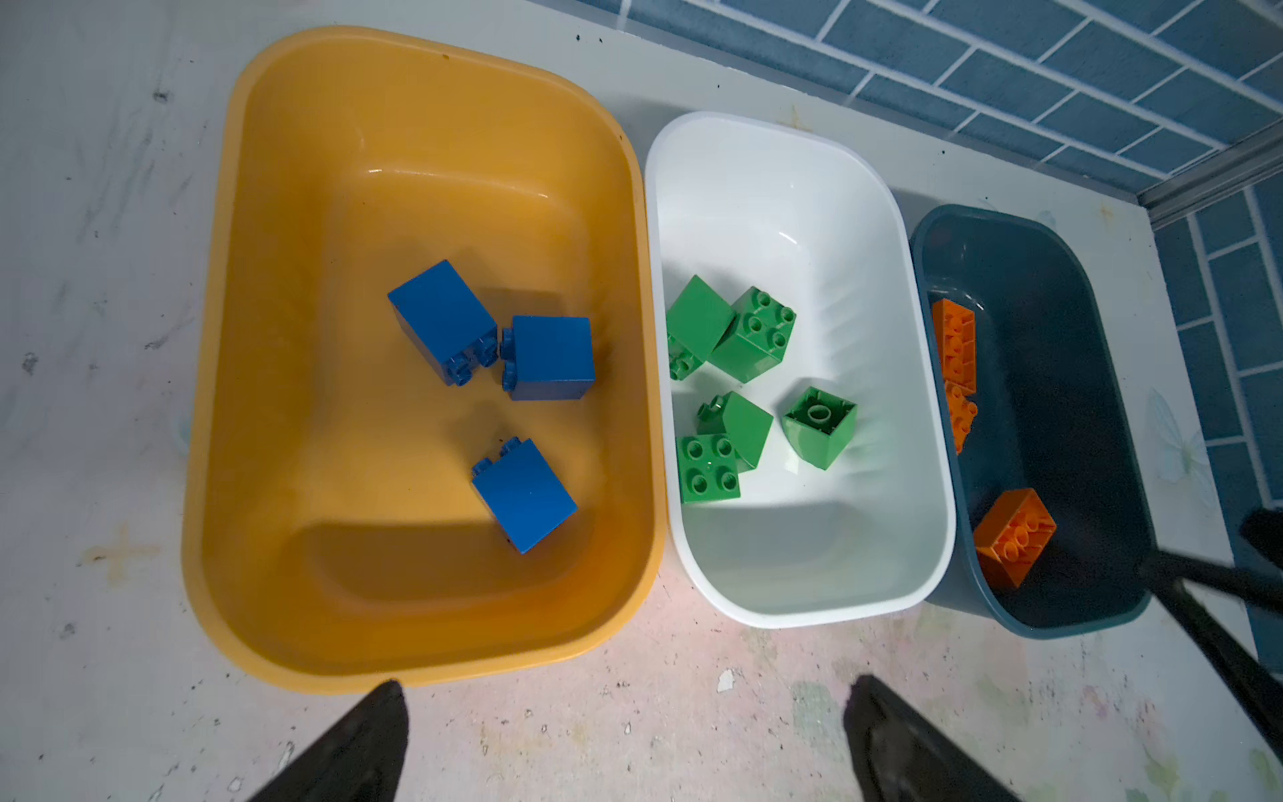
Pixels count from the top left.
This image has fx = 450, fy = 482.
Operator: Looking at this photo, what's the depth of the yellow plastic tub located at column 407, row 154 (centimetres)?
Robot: 23.7 cm
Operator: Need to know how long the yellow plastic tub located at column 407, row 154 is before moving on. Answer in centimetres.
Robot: 24.3 cm
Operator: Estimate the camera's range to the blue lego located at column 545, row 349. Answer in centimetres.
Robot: 22.0 cm
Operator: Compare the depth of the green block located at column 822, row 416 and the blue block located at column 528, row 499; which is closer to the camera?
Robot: the blue block
